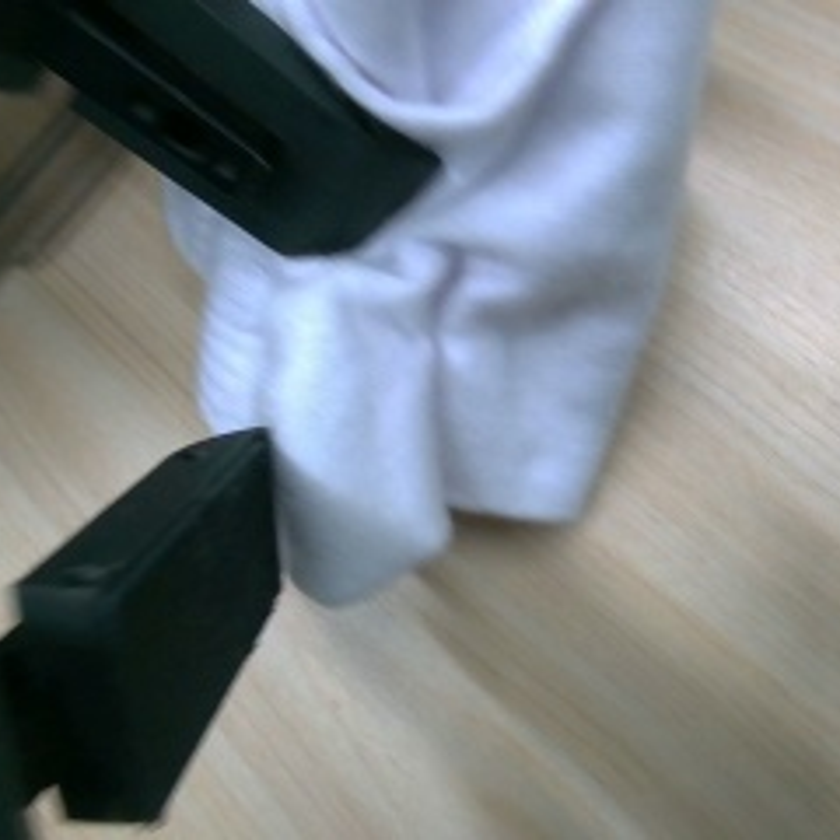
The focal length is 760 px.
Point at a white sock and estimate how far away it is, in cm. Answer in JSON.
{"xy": [428, 355], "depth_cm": 10.8}
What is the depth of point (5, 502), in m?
0.147
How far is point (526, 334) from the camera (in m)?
0.111
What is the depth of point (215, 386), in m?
0.122
